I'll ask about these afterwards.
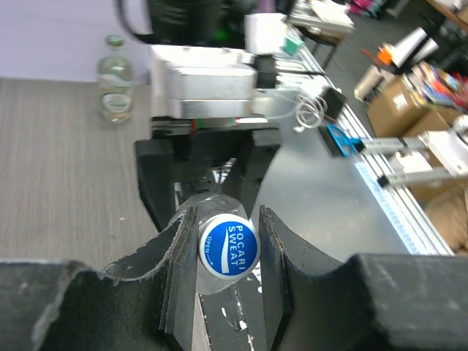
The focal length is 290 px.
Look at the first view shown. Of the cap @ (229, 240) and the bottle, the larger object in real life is the bottle.
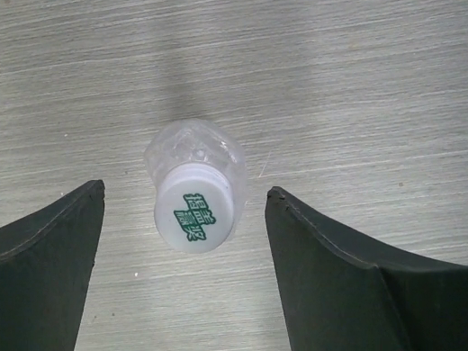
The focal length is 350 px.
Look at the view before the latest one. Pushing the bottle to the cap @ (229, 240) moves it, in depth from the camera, closer
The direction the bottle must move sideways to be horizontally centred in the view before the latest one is right.
